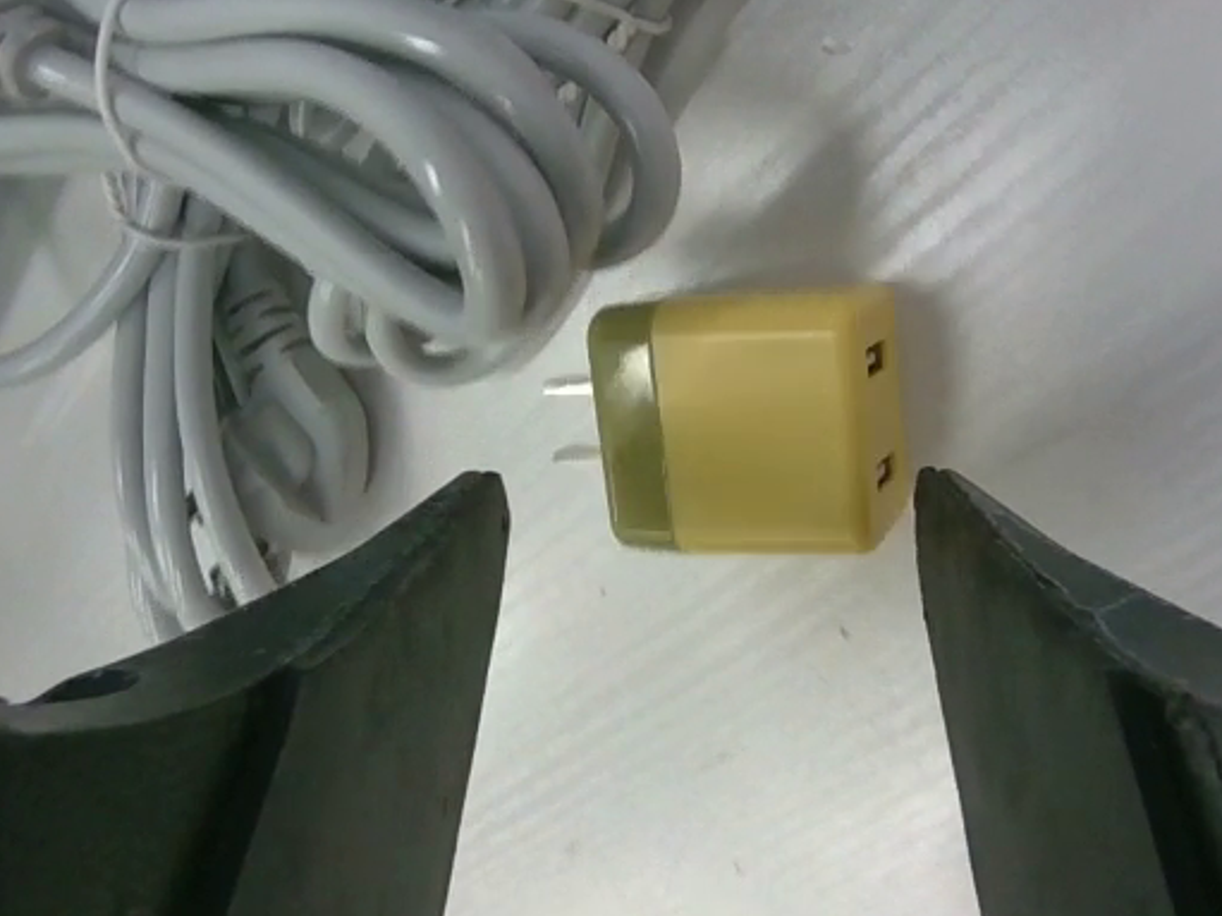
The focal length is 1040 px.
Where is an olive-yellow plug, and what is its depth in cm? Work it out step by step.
Position in the image: (749, 422)
Endpoints: (598, 431), (901, 417)
Size in the image = sqrt((901 - 598)**2 + (431 - 417)**2) = 303 px
Physical size ~ 4.7 cm
Depth = focal length * physical size / size in the image = 1040 * 4.7 / 303 = 16.1 cm
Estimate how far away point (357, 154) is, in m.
0.165
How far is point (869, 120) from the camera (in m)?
0.169
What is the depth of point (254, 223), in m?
0.157
